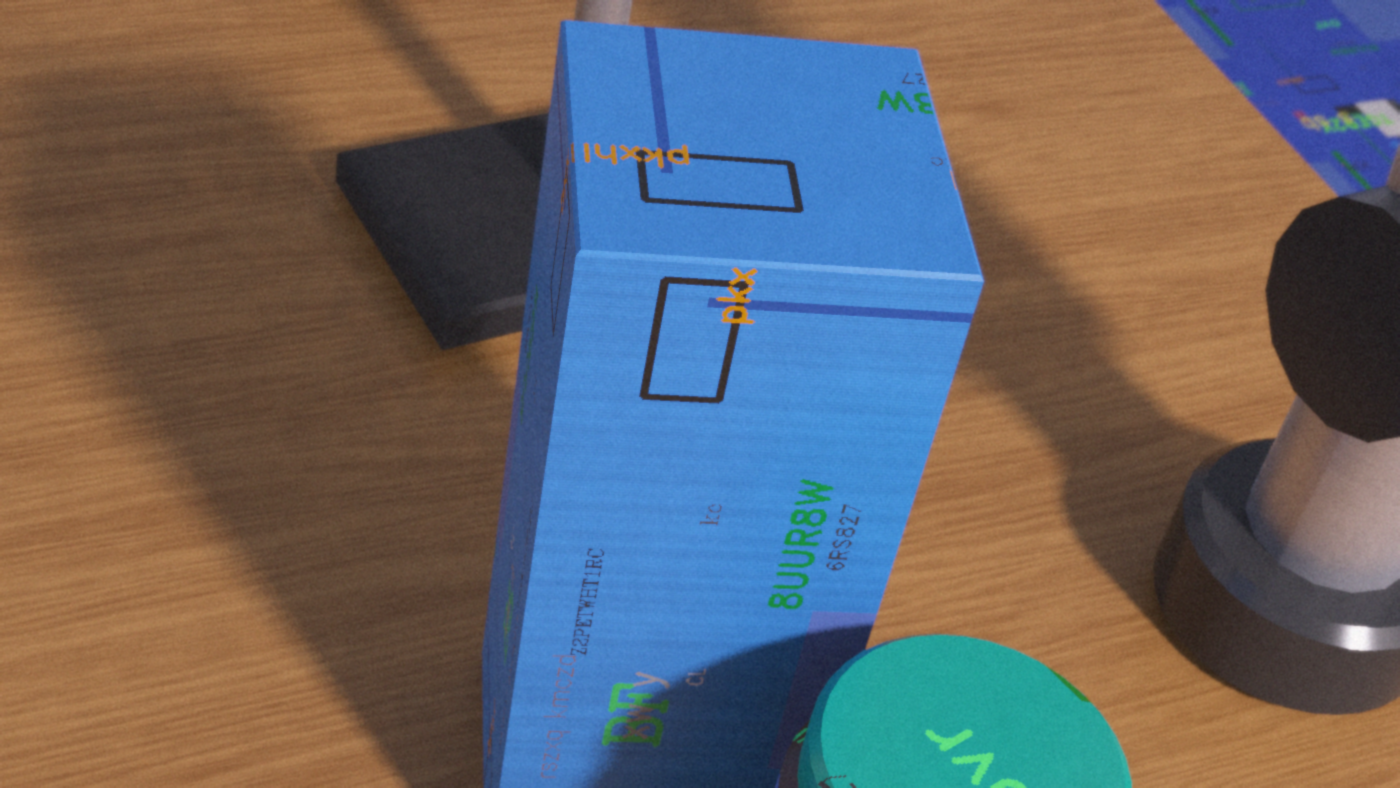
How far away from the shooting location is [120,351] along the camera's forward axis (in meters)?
0.581

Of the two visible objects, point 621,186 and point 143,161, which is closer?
point 621,186

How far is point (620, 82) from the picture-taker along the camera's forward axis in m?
0.380

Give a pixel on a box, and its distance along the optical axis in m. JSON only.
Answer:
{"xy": [714, 399], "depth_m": 0.368}

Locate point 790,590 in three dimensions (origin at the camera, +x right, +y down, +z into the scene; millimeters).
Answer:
(18, 39, 406)

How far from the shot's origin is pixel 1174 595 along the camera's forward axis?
0.556 m

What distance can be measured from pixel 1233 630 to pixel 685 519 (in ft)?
0.689

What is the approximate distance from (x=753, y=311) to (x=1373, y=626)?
0.820ft

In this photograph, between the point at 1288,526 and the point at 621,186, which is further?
the point at 1288,526

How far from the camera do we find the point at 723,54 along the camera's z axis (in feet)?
1.285

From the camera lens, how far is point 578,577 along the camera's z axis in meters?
0.398

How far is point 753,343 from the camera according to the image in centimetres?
35.9

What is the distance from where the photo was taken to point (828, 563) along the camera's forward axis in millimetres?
401

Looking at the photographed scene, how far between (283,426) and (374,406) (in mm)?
27

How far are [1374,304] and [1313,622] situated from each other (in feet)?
0.311

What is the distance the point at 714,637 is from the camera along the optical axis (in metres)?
0.414

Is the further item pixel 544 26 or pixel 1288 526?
pixel 544 26

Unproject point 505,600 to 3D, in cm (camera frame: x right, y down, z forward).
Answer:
(-4.3, 4.6, 45.4)
